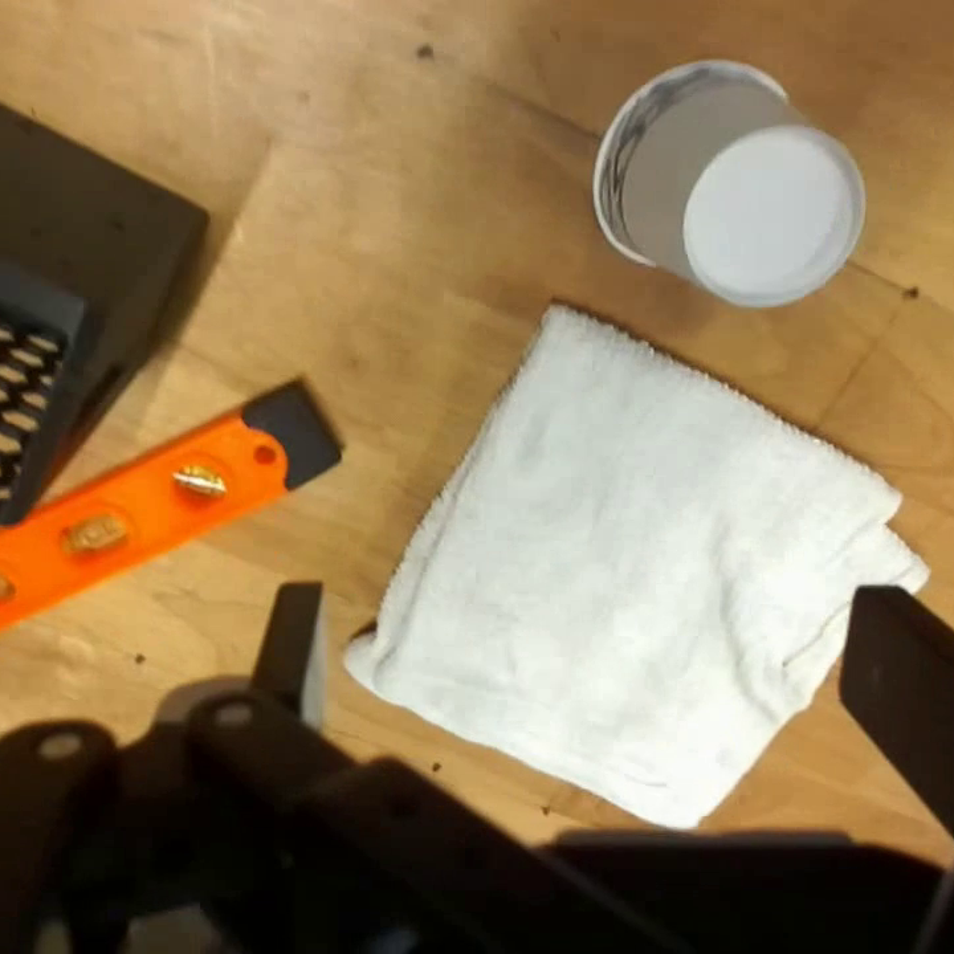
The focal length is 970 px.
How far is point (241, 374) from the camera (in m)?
0.407
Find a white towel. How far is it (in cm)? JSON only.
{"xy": [651, 541], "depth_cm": 42.2}
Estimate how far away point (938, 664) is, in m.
0.133
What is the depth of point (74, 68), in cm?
35.6
